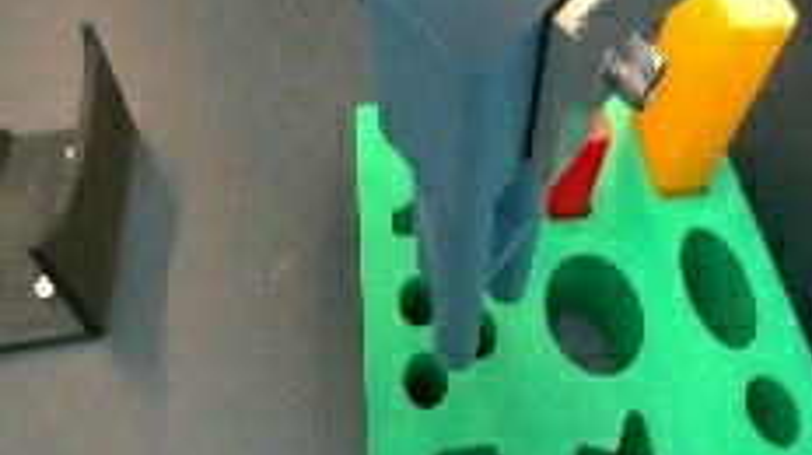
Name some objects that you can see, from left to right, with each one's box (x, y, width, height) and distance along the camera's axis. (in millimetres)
1. black plastic bracket: [0, 24, 136, 326], 349 mm
2. red block: [546, 112, 66, 108], 298 mm

